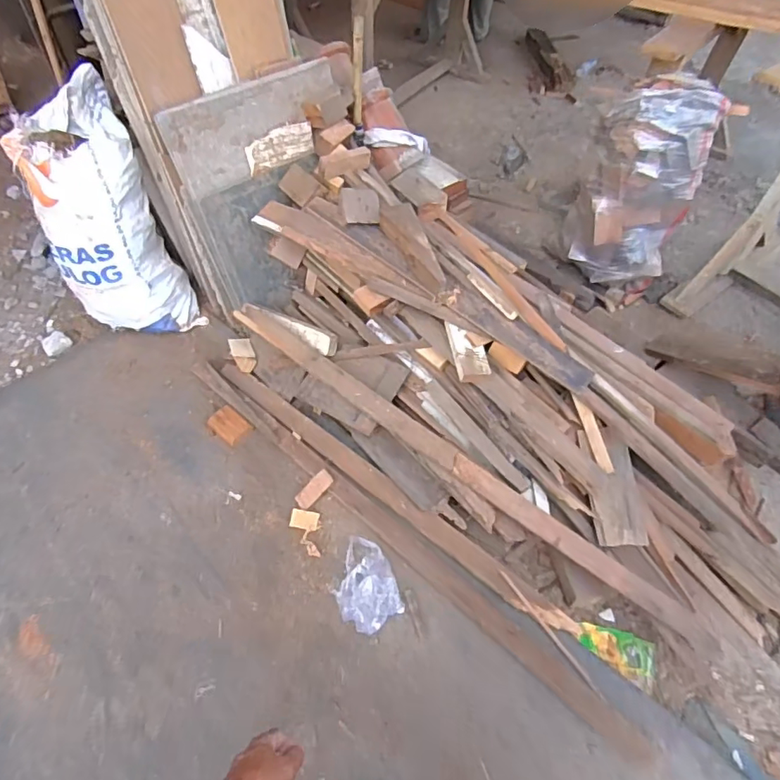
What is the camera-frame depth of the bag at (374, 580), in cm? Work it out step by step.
Edges: (349, 542), (379, 631)
Real size parallel to the image plane: about 23.4 cm
Size in the image = sqrt((379 - 349)^2 + (631 - 542)^2) = 94 px
Focal length: about 530 px
Distance from the camera = focal length * real size / size in the image = 530 * 23.4 / 94 = 131.9 cm
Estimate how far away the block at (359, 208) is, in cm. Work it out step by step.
Edges: (339, 205), (379, 205)
Real size parallel to the image plane: about 11.6 cm
Size in the image = 379 - 339 = 40 px
Distance from the camera = focal length * real size / size in the image = 530 * 11.6 / 40 = 153.7 cm
